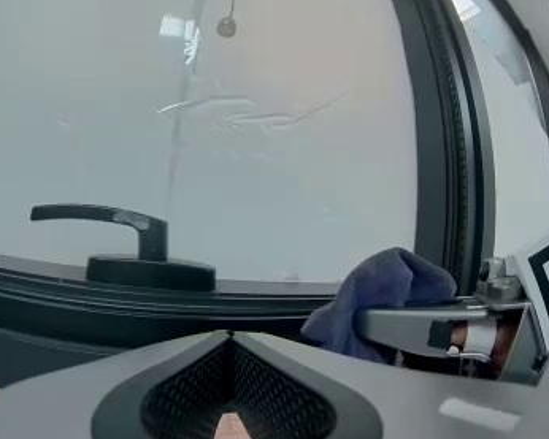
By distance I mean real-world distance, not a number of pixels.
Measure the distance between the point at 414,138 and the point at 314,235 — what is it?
0.905 feet

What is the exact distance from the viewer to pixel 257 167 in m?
0.278

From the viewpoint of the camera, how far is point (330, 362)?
82mm

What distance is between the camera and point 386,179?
367mm

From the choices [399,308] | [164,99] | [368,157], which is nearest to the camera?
[399,308]

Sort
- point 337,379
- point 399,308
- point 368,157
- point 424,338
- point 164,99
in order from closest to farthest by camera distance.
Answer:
1. point 337,379
2. point 424,338
3. point 399,308
4. point 164,99
5. point 368,157

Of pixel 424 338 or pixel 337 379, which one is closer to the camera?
pixel 337 379

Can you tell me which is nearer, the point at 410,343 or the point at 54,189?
the point at 410,343

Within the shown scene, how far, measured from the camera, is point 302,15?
0.313 m

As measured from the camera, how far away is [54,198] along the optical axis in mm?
184

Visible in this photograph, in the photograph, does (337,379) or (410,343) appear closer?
(337,379)

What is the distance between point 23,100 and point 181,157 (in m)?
0.208

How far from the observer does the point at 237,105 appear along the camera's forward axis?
0.881 feet

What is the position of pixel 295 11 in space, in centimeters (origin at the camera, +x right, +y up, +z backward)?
(4.7, 32.2, -30.9)

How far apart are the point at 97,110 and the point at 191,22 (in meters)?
0.167

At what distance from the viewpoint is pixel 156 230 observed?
0.617 ft

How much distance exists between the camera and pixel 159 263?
0.605 feet

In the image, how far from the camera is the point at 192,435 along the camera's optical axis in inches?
2.73

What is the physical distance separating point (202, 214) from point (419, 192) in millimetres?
360

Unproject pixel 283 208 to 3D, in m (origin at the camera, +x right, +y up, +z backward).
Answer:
(0.011, 0.014, -0.292)

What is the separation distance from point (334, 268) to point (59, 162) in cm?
35.8

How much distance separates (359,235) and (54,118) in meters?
0.414

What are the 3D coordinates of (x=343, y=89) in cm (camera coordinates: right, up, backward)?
(10.8, 19.3, -33.7)
